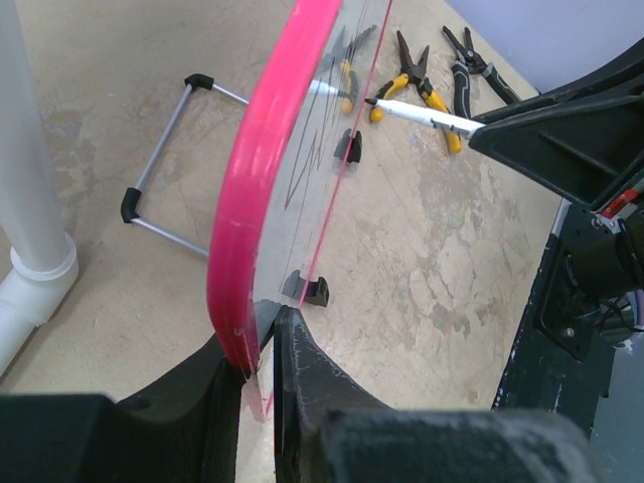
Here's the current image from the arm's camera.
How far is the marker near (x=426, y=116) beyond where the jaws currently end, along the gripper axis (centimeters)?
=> ~14.2 centimetres
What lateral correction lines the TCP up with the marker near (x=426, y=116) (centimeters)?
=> 8.8 centimetres to the right
